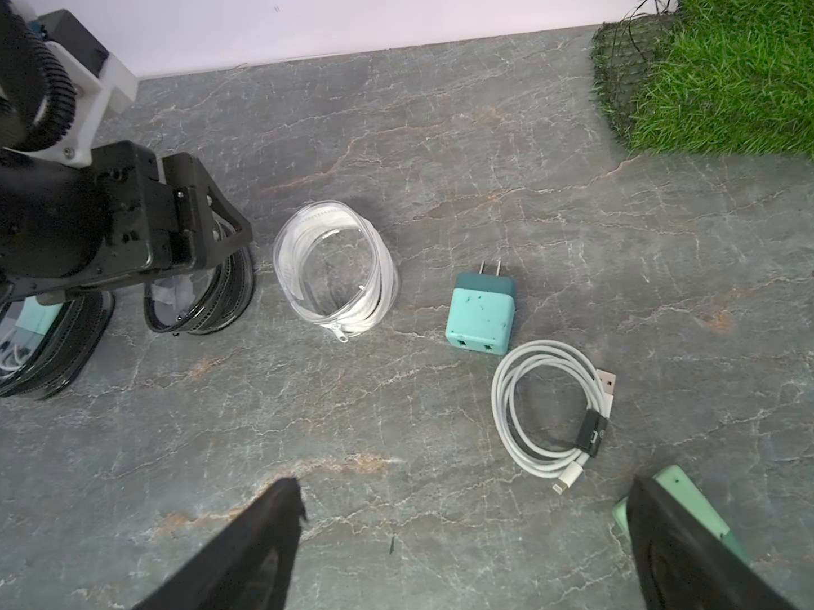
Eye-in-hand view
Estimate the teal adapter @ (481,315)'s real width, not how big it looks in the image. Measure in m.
I'd put it at 0.043 m.

